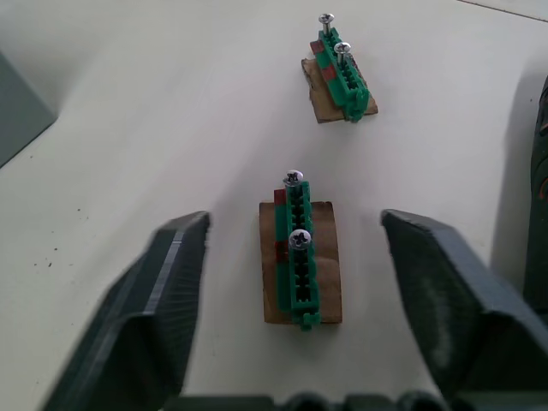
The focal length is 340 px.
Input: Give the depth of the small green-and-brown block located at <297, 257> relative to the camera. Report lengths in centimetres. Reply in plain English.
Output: The small green-and-brown block located at <297, 257> is at a depth of 9.6 cm.
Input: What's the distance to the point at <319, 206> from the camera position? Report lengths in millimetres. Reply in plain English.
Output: The estimated depth of the point at <319, 206> from the camera is 114 mm.
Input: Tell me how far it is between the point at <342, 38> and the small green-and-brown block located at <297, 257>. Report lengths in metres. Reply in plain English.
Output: The point at <342, 38> and the small green-and-brown block located at <297, 257> are 0.119 m apart.
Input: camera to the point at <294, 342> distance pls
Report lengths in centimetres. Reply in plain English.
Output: From the viewpoint of this photo, the point at <294, 342> is 9.8 cm away.
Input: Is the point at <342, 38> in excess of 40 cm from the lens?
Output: no
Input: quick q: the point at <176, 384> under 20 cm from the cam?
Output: yes
